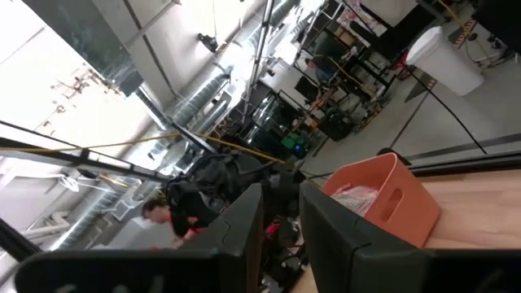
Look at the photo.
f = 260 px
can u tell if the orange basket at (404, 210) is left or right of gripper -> right
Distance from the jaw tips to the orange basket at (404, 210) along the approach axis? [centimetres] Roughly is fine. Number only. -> 26
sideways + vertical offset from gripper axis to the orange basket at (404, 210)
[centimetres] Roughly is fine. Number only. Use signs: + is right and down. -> [22, 18]
